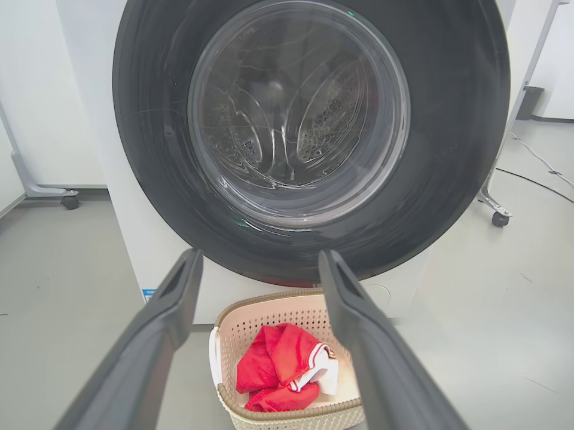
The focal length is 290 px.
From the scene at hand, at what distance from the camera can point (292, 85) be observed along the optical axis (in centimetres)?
41.5

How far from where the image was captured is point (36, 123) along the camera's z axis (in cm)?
81.6

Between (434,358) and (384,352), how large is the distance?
656 millimetres

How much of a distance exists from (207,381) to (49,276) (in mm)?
555

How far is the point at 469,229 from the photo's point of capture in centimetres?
106.1

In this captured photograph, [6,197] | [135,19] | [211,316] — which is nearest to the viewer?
[135,19]

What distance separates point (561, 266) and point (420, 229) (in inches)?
32.20

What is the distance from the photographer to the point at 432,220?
0.387m

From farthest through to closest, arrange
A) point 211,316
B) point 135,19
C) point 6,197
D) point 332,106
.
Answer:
point 6,197, point 211,316, point 332,106, point 135,19

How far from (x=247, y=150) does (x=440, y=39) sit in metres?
0.288

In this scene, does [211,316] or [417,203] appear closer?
[417,203]

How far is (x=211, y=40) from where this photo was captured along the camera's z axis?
352 millimetres

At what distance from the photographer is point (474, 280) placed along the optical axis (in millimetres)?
824

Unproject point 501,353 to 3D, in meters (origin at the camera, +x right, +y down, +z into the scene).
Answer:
(0.445, 0.287, 0.625)

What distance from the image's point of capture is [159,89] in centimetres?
36.0

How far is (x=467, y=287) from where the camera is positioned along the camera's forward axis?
2.613 feet

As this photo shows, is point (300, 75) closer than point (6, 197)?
Yes

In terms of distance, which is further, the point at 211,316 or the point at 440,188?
the point at 211,316

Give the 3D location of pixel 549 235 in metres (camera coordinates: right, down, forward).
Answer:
(0.908, 0.071, 1.044)

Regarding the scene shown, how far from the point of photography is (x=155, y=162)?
39.4 centimetres

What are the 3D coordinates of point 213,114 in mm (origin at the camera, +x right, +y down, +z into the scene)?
(-109, -148, 423)

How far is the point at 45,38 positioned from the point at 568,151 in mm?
2721

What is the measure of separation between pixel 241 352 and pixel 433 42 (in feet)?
1.805
